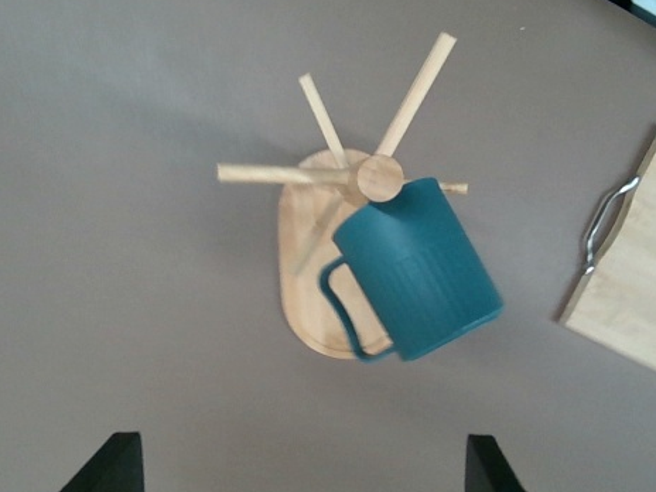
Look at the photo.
Prompt: I need to know: is the cup over 790 millimetres from the camera? Write 1 for yes and 0 for no.
Response: 0

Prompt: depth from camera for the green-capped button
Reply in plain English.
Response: I can't tell, because I don't see any green-capped button.

Prompt: Depth reading at point (549, 252)? Reply in plain English.
Response: 592 millimetres.

Prompt: distance between the tree at (379, 177) and point (478, 485)? Reply in plain English.
Response: That's roughly 177 millimetres.

Prompt: distance camera point (55, 324)
Reply in plain English.
Response: It's roughly 567 millimetres from the lens.

